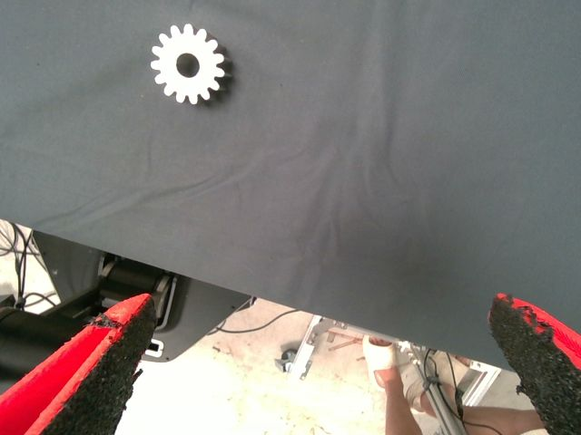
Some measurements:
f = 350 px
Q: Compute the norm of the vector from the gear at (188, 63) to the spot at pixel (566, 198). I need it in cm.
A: Approx. 34.3 cm.
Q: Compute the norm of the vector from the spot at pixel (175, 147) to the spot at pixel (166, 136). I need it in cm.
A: Approx. 1.1 cm.
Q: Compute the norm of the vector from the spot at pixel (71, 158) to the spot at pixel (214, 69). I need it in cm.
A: Approx. 14.1 cm.
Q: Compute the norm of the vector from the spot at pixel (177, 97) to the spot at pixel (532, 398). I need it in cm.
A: Approx. 26.2 cm.
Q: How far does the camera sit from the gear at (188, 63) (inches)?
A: Approx. 10.0 in.
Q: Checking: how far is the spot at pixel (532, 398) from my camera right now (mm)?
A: Approx. 85 mm.
